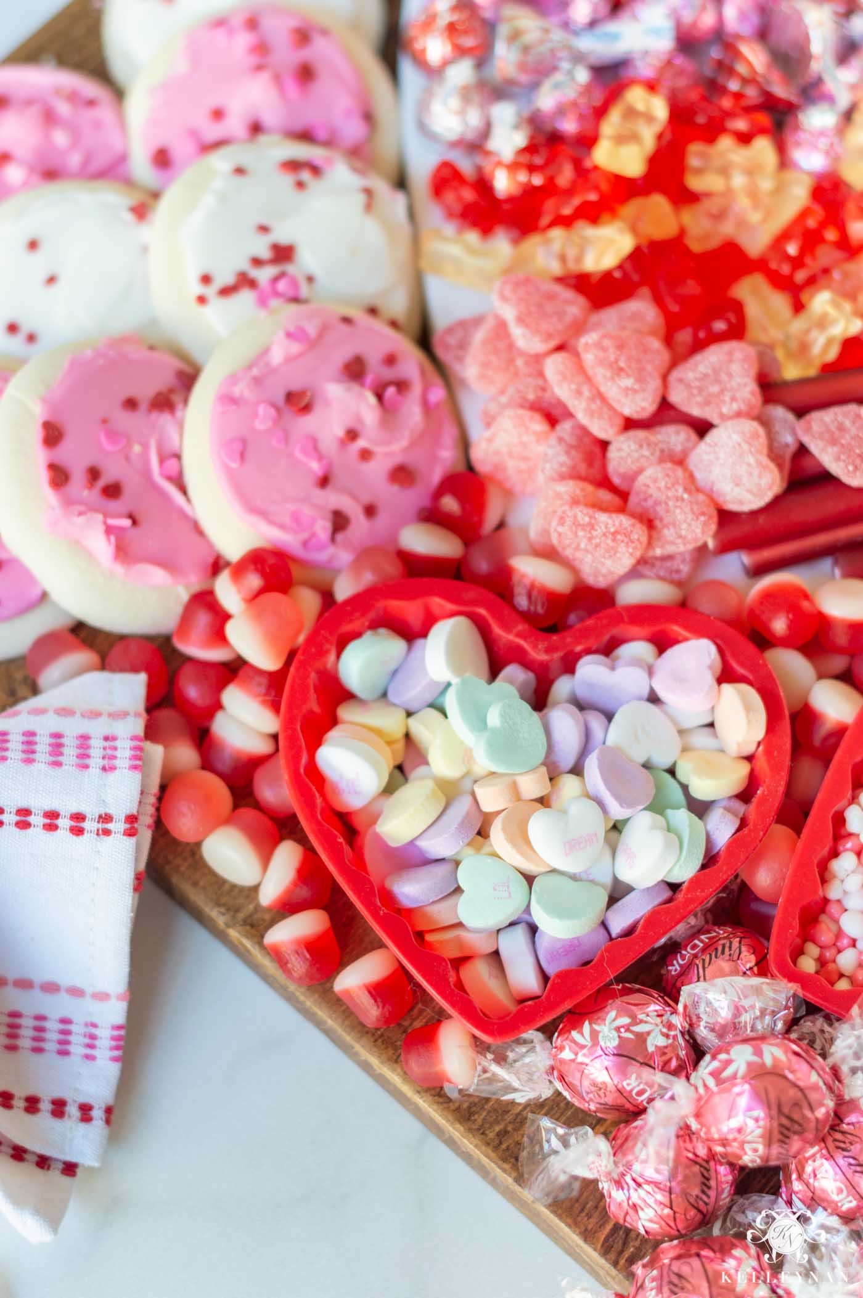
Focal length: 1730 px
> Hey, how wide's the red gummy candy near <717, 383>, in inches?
0.8 in
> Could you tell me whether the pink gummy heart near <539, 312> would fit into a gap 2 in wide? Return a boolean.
True
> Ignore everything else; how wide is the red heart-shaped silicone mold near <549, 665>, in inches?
4.2 in
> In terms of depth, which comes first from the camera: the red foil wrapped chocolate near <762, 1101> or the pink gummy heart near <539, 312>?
The red foil wrapped chocolate
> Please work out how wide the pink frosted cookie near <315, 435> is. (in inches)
2.5 in
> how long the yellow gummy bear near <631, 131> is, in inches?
0.9 in
